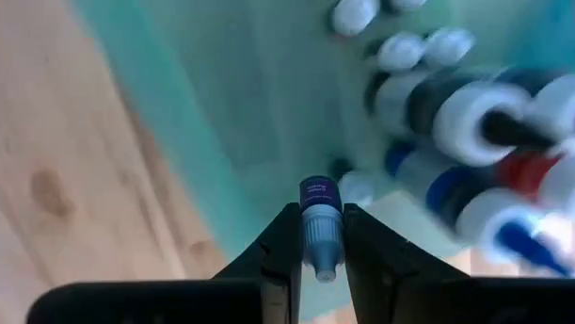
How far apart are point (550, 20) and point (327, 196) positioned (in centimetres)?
20.4

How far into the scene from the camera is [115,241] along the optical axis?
8.34 inches

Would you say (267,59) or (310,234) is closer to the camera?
(310,234)

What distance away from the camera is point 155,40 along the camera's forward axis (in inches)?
6.89

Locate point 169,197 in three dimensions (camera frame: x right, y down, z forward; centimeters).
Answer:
(-7.8, 2.4, 20.6)

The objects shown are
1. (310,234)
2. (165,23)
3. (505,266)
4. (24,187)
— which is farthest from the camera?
(505,266)

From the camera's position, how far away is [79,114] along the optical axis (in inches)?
7.24

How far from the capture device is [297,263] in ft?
0.247

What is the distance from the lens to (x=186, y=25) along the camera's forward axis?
17.4 centimetres

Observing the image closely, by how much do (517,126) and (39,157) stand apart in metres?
0.246

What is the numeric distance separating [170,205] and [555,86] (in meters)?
0.212

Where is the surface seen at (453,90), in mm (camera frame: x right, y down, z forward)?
(65, -28, 118)

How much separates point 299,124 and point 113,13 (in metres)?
0.122

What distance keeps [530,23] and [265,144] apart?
0.186 metres

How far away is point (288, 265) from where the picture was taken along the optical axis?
6.4cm

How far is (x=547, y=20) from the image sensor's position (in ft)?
0.624

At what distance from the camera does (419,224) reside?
230mm

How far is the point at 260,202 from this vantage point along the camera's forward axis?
8.37 inches

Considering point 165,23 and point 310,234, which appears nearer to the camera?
point 310,234

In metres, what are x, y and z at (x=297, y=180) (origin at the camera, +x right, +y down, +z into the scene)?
(0.007, 0.013, 0.210)

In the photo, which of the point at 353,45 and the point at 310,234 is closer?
the point at 310,234

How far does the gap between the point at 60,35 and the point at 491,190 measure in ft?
0.755

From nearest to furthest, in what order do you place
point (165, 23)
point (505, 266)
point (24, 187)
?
1. point (165, 23)
2. point (24, 187)
3. point (505, 266)
